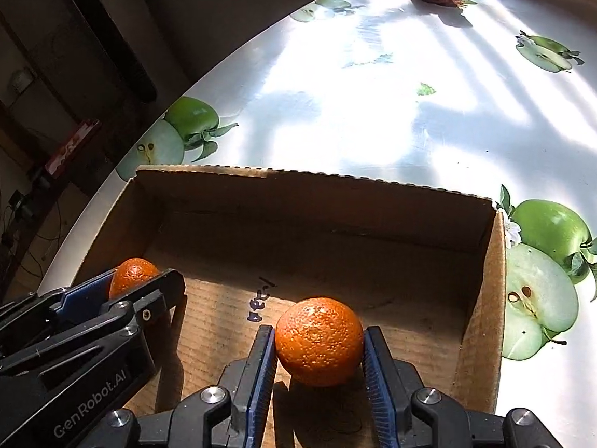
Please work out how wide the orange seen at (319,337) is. It's about 31 mm across.
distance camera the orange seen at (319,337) 107 mm from the camera.
